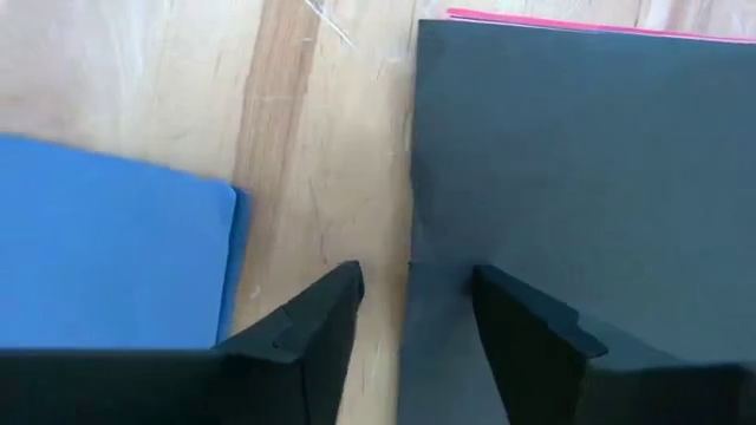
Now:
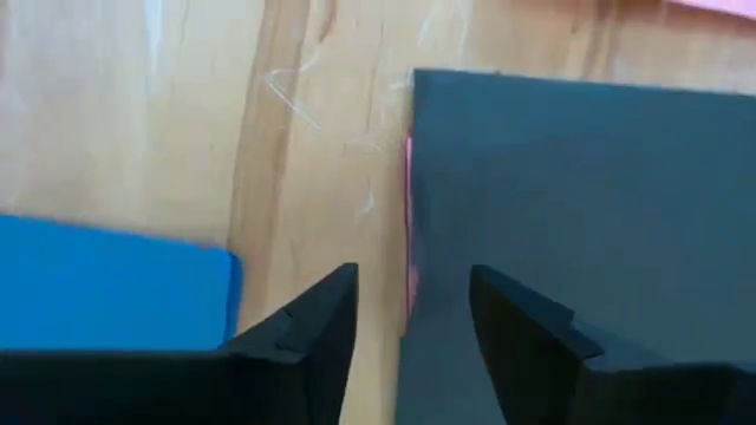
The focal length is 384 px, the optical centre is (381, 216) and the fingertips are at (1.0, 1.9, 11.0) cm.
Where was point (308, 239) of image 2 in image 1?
[329, 177]
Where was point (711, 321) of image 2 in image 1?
out of view
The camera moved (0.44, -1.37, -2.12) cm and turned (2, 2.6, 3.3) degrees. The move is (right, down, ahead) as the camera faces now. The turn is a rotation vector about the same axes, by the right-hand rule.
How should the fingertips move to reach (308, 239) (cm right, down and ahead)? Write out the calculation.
Match in image 1: (329, 177)
Lens distortion: small
Without the rotation = (329, 177) rotated by (-2, -2.6, -3.3) degrees = (310, 194)
Shift in y = 194 − 239 = -45 px
Pixels from centre = 194 − 216 = -22 px
Depth = (focal length × move down − pixels from centre × move ahead) ÷ shift = (384 × (-1.37) − (-22) × (-2.12)) ÷ (-45) = (-526.08 − 46.64) ÷ (-45) = -572.72 ÷ (-45) = 12.7 cm
Right of the camera = (x − centre x) × depth ÷ focal length = (308 − 381) × 12.7 ÷ 384 = -2.4 cm
Down from the camera = (y − centre y) × depth ÷ focal length = (239 − 216) × 12.7 ÷ 384 = 0.8 cm
From the fingertips = (right, down, depth) − fingertips = (-2.4, 0.8, 12.7) − (1.0, 1.9, 11.0) = (-3.4, -1.1, 1.7) cm
Between the fingers? no
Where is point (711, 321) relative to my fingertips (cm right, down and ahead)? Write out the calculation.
Match in image 1: out of view, so can't triangulate
Depth by eye ≈ 13.9 cm
Right of the camera ≈ 12.1 cm
Down from the camera ≈ 3.9 cm
From the fingertips = (right, down, depth) − fingertips = (12.1, 3.9, 13.9) − (1.0, 1.9, 11.0) = (11.1, 2.0, 2.9) cm
Between the fingers? no
